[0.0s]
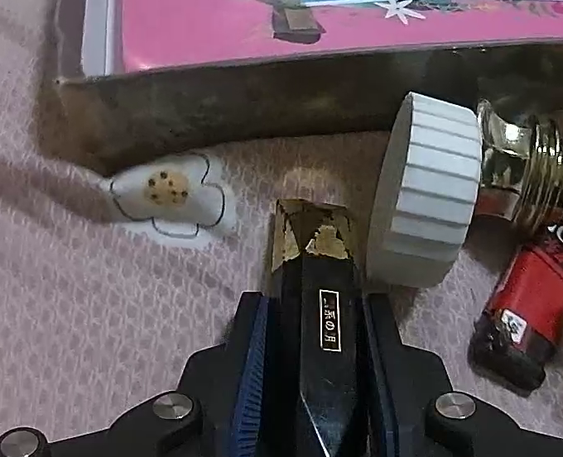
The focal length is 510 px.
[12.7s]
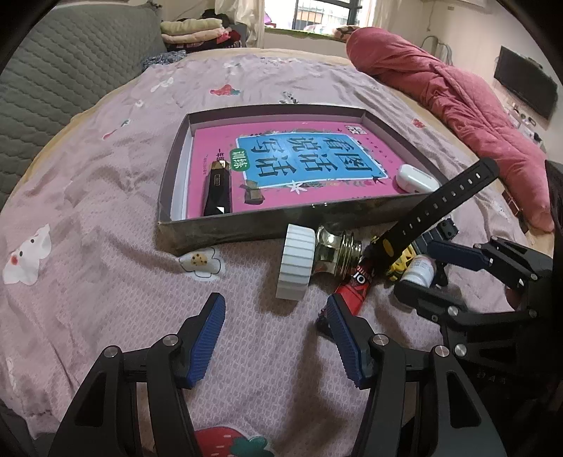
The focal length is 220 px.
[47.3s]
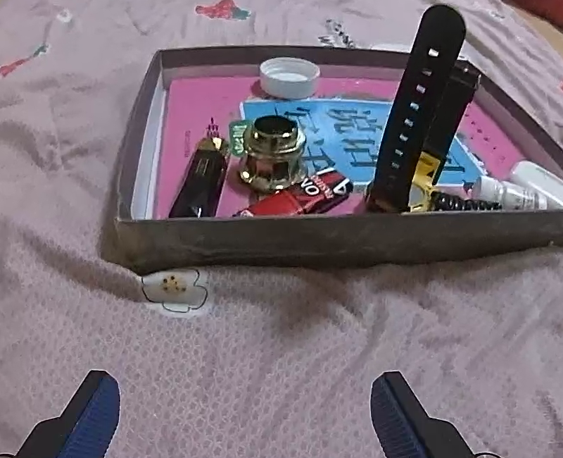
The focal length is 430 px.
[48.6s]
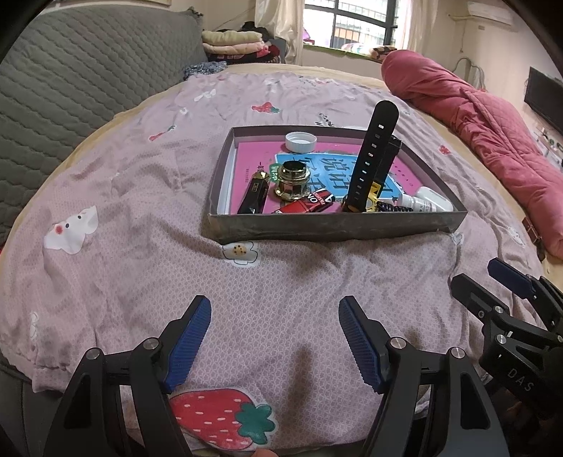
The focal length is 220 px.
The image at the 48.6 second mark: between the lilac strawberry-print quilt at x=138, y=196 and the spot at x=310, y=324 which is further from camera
The lilac strawberry-print quilt at x=138, y=196.
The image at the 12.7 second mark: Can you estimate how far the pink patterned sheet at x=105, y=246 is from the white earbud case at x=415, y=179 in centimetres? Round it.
31 cm.
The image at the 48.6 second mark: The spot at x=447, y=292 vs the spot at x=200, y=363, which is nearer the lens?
The spot at x=200, y=363.
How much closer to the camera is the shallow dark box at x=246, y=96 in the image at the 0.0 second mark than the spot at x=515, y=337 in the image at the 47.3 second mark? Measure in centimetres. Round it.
8 cm.
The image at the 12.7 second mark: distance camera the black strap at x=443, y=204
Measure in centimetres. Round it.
10 cm.
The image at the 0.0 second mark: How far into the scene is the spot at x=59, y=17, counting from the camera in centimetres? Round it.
13 cm.
